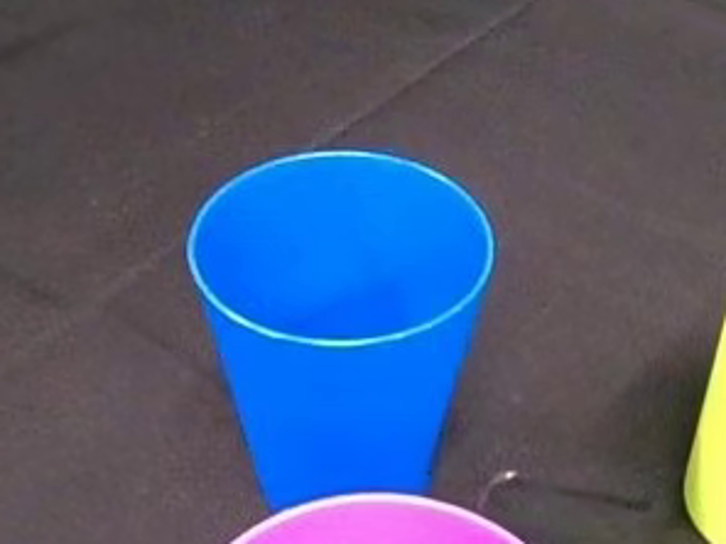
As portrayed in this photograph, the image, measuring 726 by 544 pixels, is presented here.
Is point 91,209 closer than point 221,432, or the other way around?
point 221,432

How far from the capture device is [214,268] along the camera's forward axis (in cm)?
21.6

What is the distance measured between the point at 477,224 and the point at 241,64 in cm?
23.8

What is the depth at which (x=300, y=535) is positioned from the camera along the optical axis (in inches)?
6.15

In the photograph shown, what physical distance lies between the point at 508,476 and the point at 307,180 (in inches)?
3.79

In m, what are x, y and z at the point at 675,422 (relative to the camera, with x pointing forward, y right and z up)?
(0.275, 0.089, -0.043)

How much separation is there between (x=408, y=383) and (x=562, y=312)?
12.5cm

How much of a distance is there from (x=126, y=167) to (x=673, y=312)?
0.202 m

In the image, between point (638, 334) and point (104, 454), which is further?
point (638, 334)

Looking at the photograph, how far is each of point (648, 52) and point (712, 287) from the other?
0.489 feet

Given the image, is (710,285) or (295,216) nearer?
(295,216)

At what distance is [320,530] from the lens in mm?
157

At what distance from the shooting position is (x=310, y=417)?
203mm

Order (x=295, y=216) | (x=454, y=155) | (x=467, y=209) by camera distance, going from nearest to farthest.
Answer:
(x=467, y=209) → (x=295, y=216) → (x=454, y=155)

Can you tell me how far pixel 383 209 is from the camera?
0.238m

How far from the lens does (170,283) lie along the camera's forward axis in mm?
319

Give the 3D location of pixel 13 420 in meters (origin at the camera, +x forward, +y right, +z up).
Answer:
(0.273, -0.102, -0.043)

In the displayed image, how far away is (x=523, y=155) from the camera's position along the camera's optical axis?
375 millimetres

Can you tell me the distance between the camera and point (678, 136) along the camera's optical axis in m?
0.385

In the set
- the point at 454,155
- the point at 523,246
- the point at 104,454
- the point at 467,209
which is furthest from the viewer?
the point at 454,155

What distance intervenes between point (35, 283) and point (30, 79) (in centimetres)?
13.3

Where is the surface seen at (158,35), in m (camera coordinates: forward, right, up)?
(0.444, -0.091, 0.104)

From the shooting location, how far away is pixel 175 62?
1.397ft
